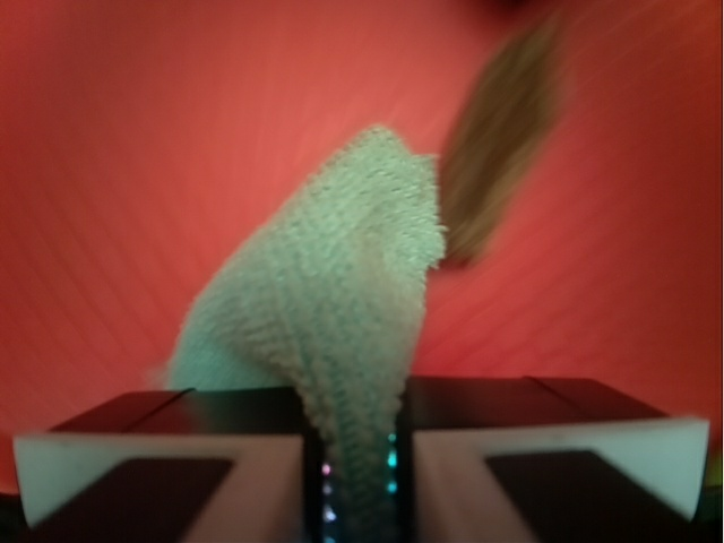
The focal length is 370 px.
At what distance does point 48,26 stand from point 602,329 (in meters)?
0.196

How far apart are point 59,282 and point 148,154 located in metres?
0.046

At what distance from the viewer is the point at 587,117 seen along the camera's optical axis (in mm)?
109

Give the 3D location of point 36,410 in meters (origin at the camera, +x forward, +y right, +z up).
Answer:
(0.103, -0.092, -0.040)

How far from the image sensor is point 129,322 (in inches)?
4.12

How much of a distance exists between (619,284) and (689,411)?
0.050 m

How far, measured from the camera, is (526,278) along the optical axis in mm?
108

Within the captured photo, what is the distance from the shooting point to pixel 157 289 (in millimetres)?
105

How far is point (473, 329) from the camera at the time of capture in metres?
0.108

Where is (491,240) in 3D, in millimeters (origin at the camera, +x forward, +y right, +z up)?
(108, 43, 11)

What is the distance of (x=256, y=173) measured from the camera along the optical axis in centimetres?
10.6

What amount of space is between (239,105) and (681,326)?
0.501ft

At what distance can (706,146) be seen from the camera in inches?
4.35

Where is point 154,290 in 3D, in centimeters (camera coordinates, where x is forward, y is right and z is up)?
(10.5, -5.4, -0.4)

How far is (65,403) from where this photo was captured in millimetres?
103

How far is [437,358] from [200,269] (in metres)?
0.072

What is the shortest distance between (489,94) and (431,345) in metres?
0.076

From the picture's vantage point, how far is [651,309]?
110 mm
